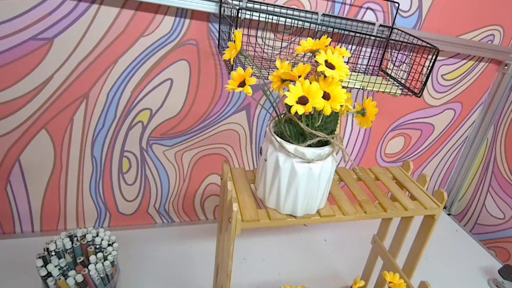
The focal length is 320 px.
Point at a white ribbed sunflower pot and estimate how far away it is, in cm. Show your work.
Position in the image: (296, 170)
Opposite edges: (258, 164), (331, 184)
Size in the image = sqrt((331 - 258)^2 + (184 - 164)^2) = 76 px
Real size ≈ 8.4 cm
Depth = focal length * real size / size in the image = 320 * 8.4 / 76 = 35.4 cm
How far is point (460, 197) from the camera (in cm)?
102.8
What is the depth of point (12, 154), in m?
0.580
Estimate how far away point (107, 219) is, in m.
0.695
